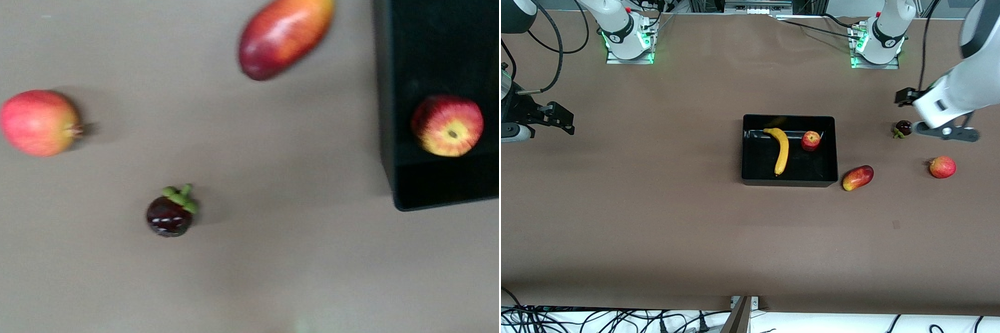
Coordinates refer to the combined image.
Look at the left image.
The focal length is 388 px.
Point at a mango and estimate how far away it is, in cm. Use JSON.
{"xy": [285, 28], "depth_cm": 38.3}
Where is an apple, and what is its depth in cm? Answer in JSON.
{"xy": [449, 125], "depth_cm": 41.9}
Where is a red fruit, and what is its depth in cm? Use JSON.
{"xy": [39, 121], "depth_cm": 42.9}
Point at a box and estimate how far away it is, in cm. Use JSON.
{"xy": [409, 58], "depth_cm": 44.5}
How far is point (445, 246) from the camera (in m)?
0.566
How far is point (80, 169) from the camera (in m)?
0.525
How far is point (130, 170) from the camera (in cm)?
52.3
